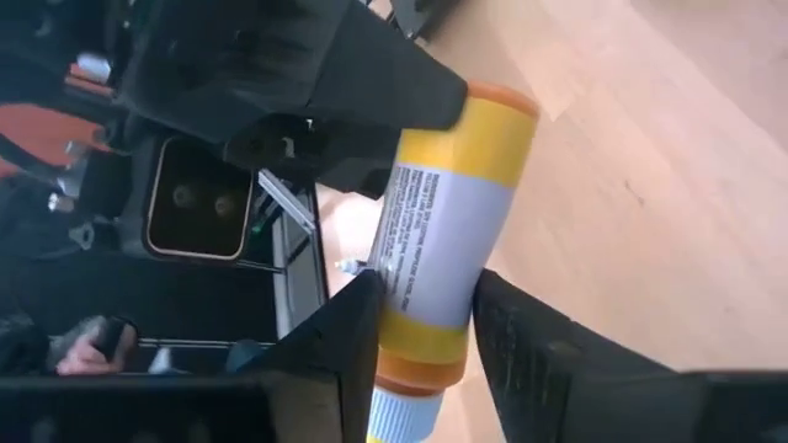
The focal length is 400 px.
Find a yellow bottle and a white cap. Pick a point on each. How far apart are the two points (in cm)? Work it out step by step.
Yellow bottle: pixel (458, 165), depth ≈ 9.2 cm
White cap: pixel (403, 416), depth ≈ 10.6 cm
Gap across the image ≈ 6.6 cm
Depth gap = 10.6 − 9.2 = 1.4 cm
Total distance = √(gap across the image² + depth gap²) = √(6.6² + 1.4²) = 6.7 cm
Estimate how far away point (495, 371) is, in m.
0.09
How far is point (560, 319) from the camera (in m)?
0.07
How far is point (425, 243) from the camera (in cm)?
9.6
